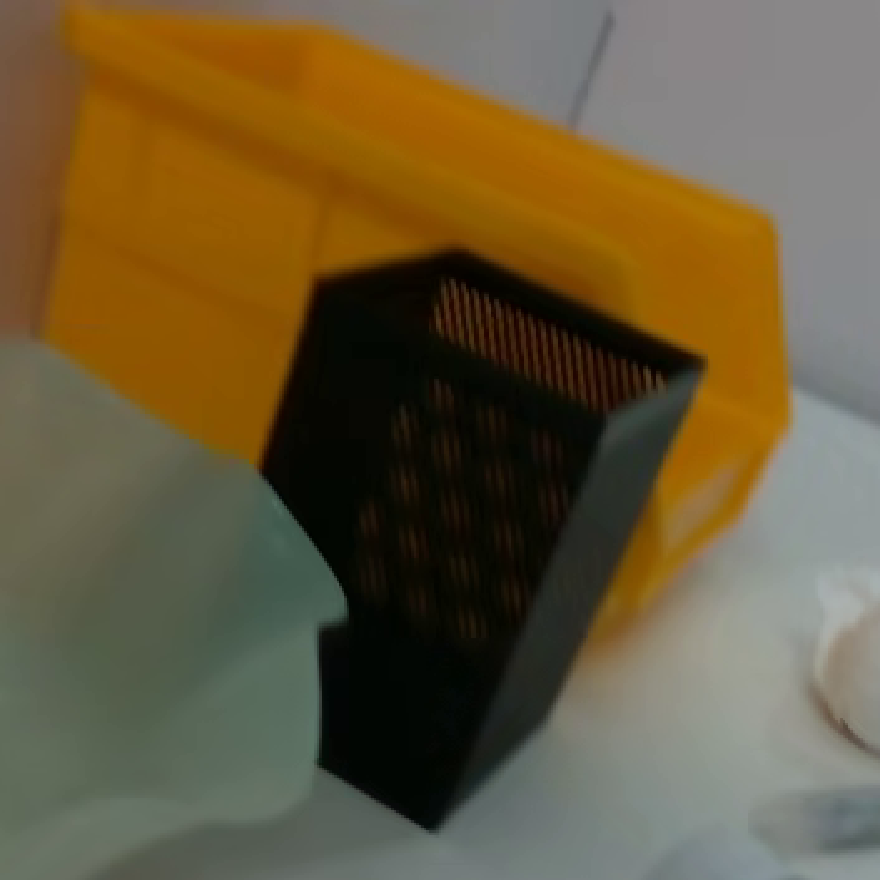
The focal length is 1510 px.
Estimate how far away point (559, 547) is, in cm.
31.5
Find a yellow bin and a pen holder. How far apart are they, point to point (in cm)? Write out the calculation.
Yellow bin: pixel (255, 160), depth: about 41.8 cm
Pen holder: pixel (474, 430), depth: about 31.4 cm
Gap in the image plane: about 10.2 cm
Depth gap = 41.8 - 31.4 = 10.4 cm
Straight-line distance = sqrt(gap in the image plane^2 + depth gap^2) = sqrt(10.2^2 + 10.4^2) = 14.6 cm
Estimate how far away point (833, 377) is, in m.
0.80
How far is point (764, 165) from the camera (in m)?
0.78
